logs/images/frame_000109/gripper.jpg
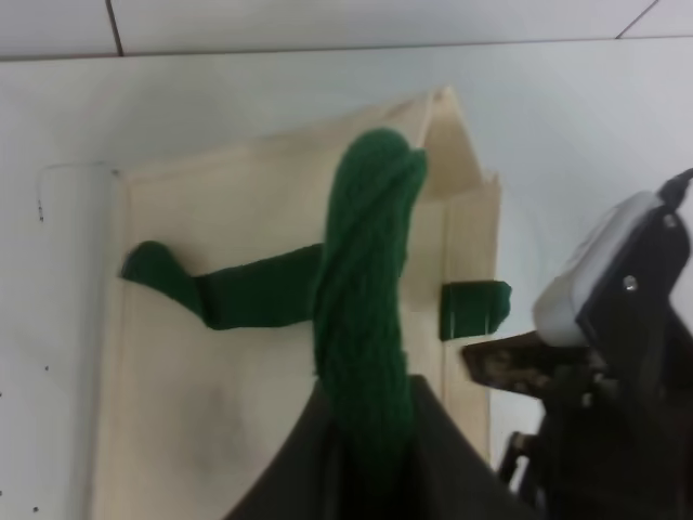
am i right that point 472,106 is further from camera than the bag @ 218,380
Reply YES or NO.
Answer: YES
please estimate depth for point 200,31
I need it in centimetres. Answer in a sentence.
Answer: The camera is 42.8 cm from point 200,31.
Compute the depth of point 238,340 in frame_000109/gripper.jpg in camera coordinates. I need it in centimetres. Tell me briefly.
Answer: About 40.8 cm.
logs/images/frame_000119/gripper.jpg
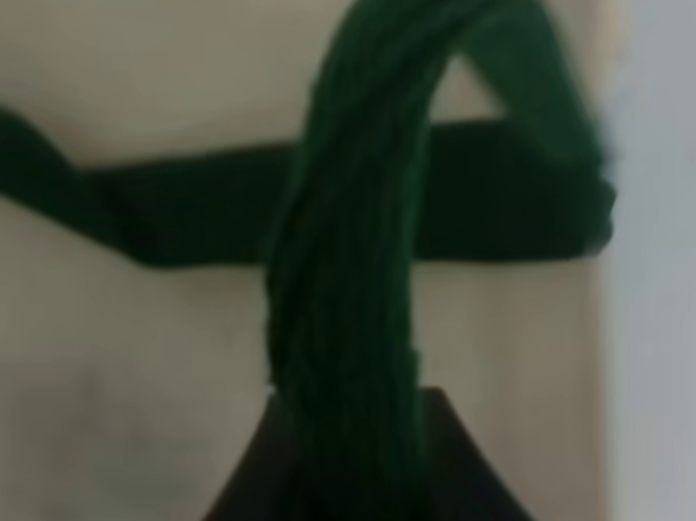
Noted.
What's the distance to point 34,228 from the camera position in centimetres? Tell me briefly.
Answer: 33.3 cm, roughly.
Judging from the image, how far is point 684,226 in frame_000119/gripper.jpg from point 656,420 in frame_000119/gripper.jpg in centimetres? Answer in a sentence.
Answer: The distance is about 6.2 cm.
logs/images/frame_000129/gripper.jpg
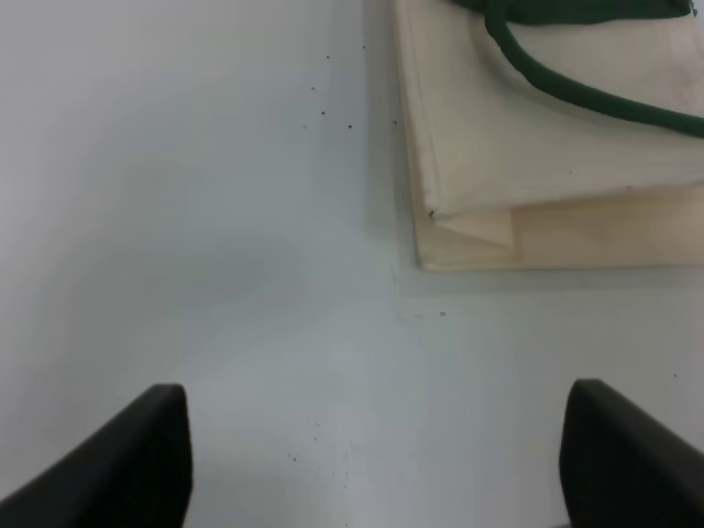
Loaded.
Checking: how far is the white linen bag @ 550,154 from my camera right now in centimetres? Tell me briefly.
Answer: Maybe 35.7 cm.
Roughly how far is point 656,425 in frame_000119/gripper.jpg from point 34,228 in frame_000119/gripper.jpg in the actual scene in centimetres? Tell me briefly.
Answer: Looks like 20.4 cm.
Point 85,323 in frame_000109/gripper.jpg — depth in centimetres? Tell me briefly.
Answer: Roughly 39.7 cm from the viewpoint.
